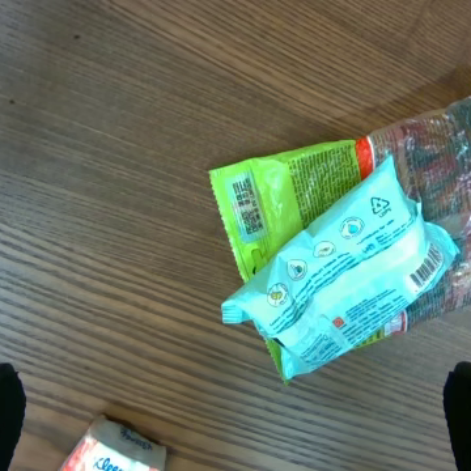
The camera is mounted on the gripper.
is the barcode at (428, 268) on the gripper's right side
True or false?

true

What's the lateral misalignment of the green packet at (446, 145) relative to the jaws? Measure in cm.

About 11.6 cm to the right, I think.

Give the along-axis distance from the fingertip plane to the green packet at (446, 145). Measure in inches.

About 6.4 in.

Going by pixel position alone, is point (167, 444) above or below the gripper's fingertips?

Point (167, 444) appears below the gripper's fingertips in the shot.

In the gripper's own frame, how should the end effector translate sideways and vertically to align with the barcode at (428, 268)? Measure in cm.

It's 10.4 cm to the right and 4.4 cm down.

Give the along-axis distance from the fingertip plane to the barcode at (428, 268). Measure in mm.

About 128 mm along the axis.

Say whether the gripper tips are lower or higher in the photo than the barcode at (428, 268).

The gripper tips are lower in the photo.

